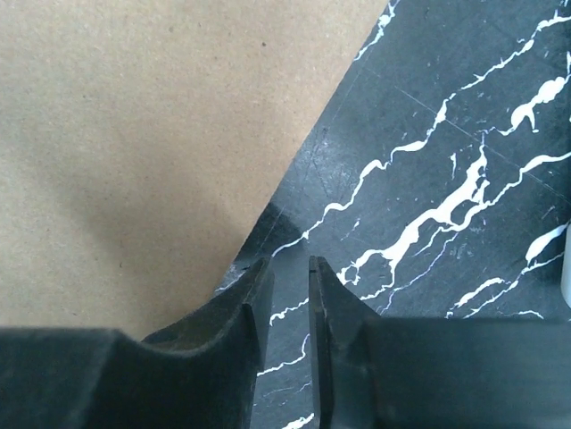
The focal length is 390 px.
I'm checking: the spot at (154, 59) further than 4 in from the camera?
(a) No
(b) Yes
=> (b)
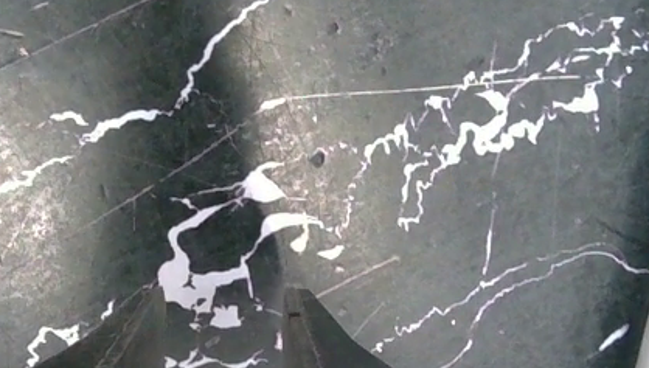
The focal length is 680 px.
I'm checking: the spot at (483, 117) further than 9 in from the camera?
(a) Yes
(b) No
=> (b)
